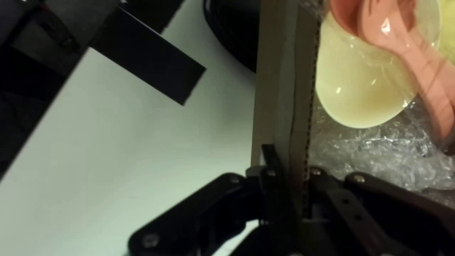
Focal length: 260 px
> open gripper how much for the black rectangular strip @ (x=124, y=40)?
~48 mm
